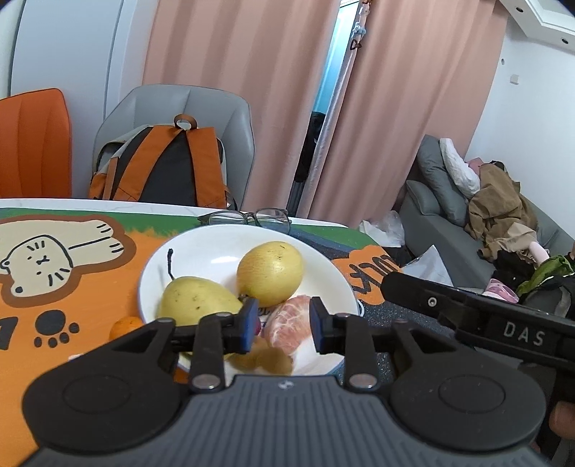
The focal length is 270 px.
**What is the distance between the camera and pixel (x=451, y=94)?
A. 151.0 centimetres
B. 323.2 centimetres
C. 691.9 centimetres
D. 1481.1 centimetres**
A

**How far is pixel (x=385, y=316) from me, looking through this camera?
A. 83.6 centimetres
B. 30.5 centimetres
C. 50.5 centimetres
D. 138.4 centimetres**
B

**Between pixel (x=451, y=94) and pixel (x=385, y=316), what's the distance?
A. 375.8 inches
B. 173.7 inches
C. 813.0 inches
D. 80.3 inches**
D

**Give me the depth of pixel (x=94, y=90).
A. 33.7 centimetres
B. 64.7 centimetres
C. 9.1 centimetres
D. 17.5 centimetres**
B

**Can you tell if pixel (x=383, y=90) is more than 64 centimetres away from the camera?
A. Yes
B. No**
A

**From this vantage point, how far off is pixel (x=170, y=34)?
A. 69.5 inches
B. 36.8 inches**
B

